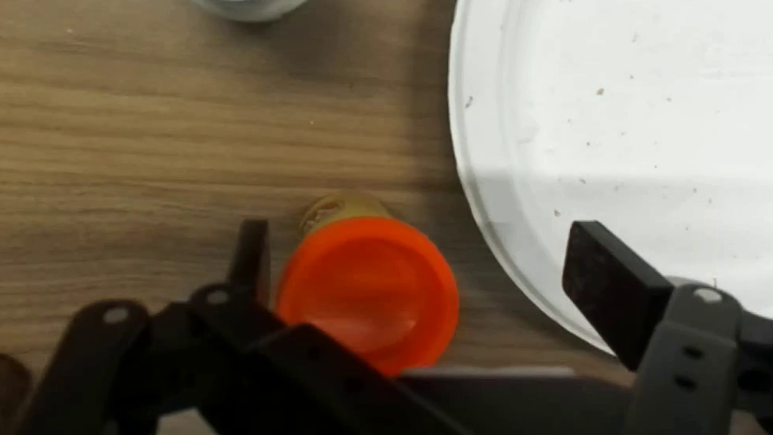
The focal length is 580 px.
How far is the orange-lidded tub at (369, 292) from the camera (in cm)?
16.1
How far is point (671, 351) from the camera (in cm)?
9.2
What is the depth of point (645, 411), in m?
0.077
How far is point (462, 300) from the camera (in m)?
0.219
